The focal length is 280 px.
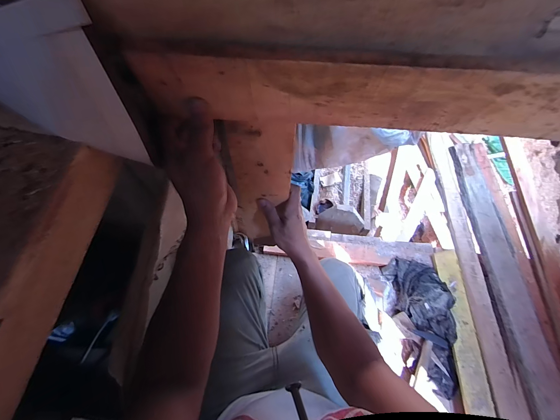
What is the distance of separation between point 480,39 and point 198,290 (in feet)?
1.128

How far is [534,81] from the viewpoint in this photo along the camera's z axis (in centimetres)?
21.4

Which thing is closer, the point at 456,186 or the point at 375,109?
the point at 375,109

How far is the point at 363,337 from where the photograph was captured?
442 mm

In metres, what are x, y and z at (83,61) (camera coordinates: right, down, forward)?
(-0.139, -0.105, 0.196)

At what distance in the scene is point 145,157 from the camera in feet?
0.861

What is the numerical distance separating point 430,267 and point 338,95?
2.576 feet

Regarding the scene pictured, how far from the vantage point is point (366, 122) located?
286 mm

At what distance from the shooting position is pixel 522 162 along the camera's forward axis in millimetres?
958

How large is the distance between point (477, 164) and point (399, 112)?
93.8 cm

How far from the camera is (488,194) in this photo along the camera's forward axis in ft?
3.025

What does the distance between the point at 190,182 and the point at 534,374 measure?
3.184 feet

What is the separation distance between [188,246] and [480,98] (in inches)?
12.18

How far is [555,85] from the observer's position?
0.212m

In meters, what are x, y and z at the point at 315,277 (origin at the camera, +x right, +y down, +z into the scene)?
(0.061, 0.116, 0.477)

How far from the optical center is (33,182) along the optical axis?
197 millimetres

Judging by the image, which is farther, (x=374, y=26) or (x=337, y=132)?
(x=337, y=132)

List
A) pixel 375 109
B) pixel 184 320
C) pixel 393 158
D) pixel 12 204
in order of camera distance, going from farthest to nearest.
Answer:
pixel 393 158
pixel 184 320
pixel 375 109
pixel 12 204

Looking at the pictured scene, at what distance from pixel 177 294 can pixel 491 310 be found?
2.899ft

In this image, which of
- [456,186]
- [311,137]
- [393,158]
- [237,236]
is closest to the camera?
[311,137]

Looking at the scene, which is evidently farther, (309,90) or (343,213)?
(343,213)

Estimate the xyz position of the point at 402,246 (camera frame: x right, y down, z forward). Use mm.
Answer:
(415, 124, 936)

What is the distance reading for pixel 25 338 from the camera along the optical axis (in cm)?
19.7
